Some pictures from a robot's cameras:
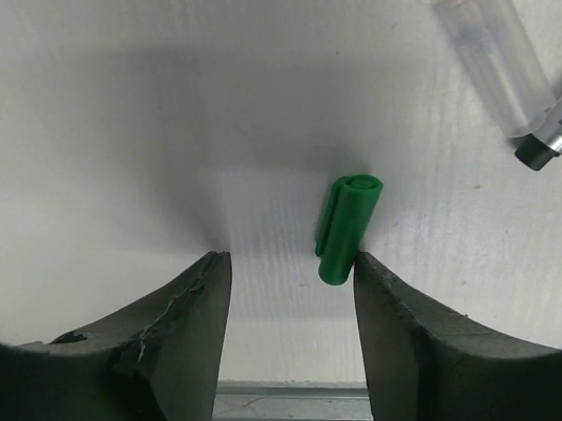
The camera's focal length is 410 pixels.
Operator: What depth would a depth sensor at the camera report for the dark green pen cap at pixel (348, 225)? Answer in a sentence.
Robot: It's about 133 mm away.
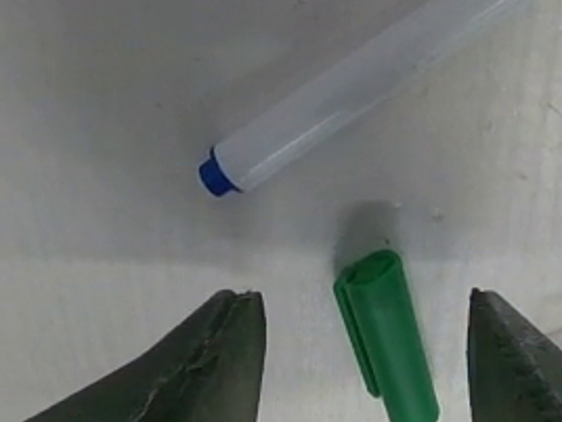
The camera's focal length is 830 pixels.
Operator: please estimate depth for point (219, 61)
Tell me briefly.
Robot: Roughly 142 mm from the viewpoint.
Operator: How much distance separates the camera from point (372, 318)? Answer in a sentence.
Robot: The depth is 158 mm.
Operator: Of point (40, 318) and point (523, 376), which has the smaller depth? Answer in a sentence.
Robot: Point (523, 376) is nearer.
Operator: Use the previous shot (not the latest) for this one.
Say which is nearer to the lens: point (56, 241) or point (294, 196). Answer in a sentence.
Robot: I'd say point (294, 196).
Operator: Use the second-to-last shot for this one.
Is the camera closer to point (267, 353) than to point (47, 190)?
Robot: No.
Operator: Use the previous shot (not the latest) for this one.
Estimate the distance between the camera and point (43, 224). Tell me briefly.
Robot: Around 156 mm.
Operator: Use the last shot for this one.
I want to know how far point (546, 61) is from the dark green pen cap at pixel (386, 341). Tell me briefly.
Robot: About 61 mm.
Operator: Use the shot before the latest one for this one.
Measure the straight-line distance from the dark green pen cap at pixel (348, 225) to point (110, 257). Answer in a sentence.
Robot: It comes to 94 mm.
